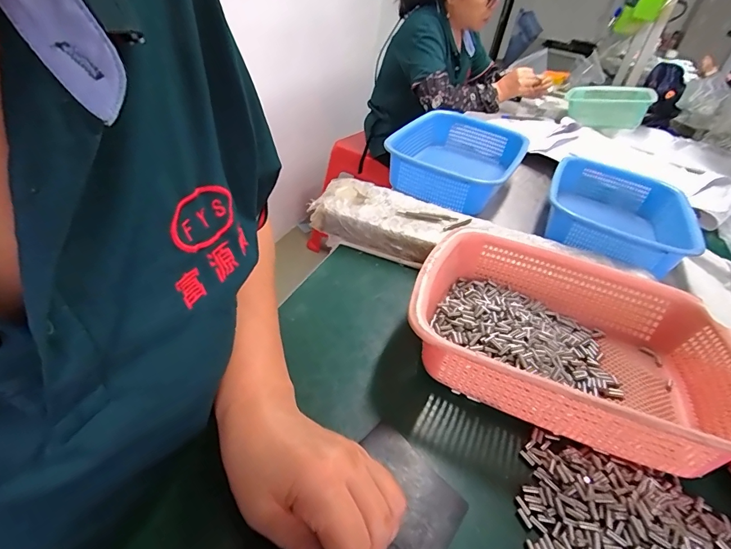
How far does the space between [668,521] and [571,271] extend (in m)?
0.25

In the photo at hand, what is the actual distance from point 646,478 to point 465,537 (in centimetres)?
16.2

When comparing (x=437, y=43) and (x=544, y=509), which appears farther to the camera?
(x=437, y=43)

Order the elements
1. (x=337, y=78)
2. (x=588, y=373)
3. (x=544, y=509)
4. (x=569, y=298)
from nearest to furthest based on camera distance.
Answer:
(x=544, y=509) < (x=588, y=373) < (x=569, y=298) < (x=337, y=78)

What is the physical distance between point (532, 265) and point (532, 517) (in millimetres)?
270

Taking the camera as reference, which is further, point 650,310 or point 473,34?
point 473,34

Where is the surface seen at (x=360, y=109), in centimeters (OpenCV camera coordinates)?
(-1.7, -60.4, 147.6)

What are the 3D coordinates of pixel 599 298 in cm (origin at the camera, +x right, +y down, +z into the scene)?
(26.7, 2.7, 46.0)

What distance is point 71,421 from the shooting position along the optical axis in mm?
168

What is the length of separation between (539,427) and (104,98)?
0.37 meters

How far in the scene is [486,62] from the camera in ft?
4.33

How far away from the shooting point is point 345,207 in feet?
1.76

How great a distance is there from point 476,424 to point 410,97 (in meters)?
1.08

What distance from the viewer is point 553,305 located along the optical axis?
18.68 inches

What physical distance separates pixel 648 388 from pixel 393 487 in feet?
1.02

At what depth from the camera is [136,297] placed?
0.604 ft

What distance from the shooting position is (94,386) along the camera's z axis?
0.570ft

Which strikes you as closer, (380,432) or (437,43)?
(380,432)

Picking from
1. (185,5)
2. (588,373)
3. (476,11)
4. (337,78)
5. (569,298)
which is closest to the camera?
(185,5)

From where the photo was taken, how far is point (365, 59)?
1.52 meters

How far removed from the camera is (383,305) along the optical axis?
17.98 inches

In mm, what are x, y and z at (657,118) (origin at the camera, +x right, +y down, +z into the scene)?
(939, -501, 1296)

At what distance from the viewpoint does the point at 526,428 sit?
354 mm
